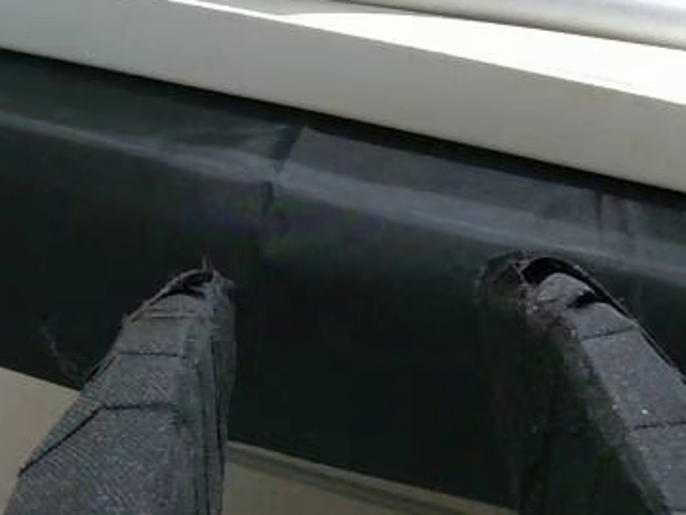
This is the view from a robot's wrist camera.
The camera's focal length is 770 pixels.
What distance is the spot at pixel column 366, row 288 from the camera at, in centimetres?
approx. 25.9 cm

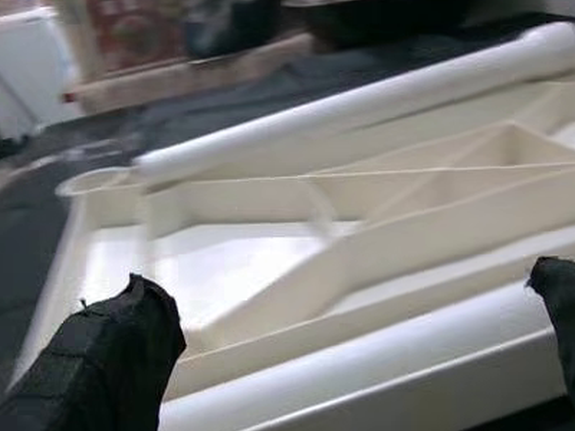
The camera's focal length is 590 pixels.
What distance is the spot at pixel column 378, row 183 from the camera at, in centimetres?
approx. 38.3 cm

